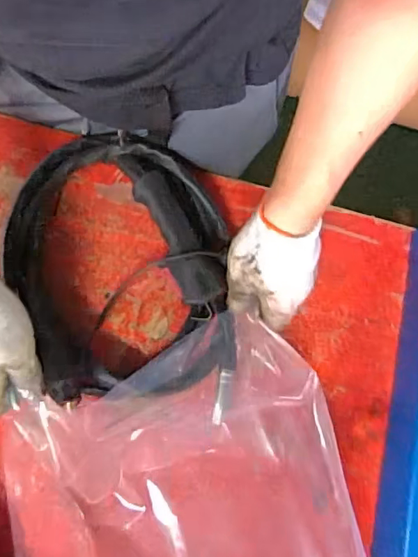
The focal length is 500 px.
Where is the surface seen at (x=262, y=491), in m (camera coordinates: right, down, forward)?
(0.052, 0.211, 0.537)

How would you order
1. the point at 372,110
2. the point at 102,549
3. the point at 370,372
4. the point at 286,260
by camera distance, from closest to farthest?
the point at 372,110 → the point at 286,260 → the point at 102,549 → the point at 370,372

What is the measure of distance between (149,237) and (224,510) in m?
0.291

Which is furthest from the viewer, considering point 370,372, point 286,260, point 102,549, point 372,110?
point 370,372

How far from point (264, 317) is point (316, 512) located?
0.638ft

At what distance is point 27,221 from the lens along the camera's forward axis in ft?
1.723

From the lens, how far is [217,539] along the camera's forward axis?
0.526 m

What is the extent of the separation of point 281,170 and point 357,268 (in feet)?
0.705

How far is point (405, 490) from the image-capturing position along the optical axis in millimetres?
501

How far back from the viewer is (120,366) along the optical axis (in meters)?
0.541

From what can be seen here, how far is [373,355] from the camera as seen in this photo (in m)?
0.570

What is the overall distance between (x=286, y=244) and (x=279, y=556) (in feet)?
1.010

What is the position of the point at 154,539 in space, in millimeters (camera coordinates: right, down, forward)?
(-55, 250, 516)

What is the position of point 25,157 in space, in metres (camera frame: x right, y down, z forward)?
(-0.219, -0.146, 0.573)

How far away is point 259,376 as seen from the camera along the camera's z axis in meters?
0.550

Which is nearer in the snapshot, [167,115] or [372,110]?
[372,110]

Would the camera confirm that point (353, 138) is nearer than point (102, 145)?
Yes

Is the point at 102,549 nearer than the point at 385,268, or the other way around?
the point at 102,549

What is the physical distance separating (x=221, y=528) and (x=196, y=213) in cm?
31.9

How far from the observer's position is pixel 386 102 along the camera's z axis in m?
0.356

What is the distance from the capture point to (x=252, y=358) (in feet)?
1.807

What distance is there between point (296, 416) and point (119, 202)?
30.0 centimetres

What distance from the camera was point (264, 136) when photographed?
1.792ft
